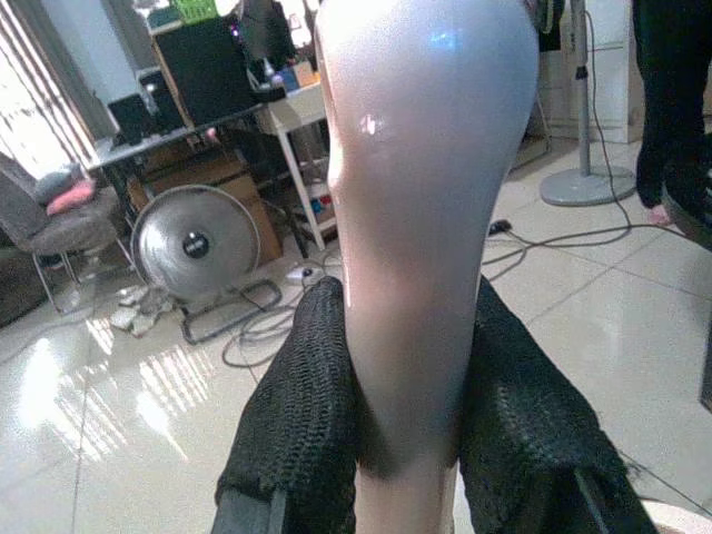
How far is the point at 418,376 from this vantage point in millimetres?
64

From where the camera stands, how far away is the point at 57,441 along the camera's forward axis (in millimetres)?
1315

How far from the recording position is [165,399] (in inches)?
52.73

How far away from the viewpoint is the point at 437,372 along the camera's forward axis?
0.065 metres

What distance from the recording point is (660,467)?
812 mm

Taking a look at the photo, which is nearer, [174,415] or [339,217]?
[339,217]

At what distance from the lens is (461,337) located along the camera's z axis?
64 mm

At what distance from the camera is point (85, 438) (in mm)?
1285

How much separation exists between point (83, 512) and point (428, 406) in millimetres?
1316

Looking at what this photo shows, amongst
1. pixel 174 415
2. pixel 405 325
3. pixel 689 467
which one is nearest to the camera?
pixel 405 325

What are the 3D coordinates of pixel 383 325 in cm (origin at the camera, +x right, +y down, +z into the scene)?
(0.3, 0.8, 6.1)

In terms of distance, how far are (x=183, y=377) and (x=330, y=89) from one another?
1.506 metres

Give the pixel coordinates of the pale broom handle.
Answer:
(412, 223)

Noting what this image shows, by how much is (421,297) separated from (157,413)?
4.718 feet

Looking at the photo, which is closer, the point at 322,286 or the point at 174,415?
the point at 322,286

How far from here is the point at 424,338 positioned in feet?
0.201

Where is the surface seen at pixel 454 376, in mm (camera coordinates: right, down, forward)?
(14, 16, 67)
